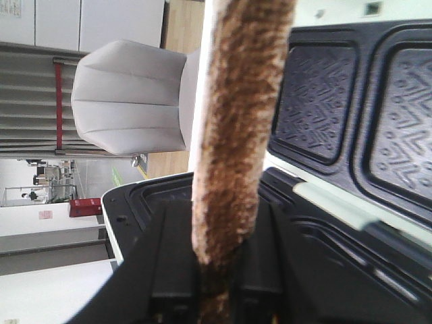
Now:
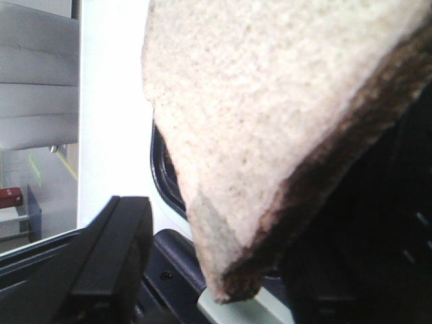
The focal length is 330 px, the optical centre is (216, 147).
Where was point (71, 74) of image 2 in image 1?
[165, 95]
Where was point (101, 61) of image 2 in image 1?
hidden
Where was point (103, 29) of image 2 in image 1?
hidden
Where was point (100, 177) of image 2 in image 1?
hidden
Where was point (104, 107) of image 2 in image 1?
hidden
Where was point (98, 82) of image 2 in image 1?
hidden
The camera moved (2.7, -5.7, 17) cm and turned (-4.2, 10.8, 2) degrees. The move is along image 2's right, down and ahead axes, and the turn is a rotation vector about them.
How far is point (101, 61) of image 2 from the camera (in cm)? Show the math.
Same point in image 1: hidden, so can't triangulate
Depth ≈ 41.1 cm
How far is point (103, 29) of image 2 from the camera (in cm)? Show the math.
Same point in image 1: hidden, so can't triangulate
Depth ≈ 39.9 cm
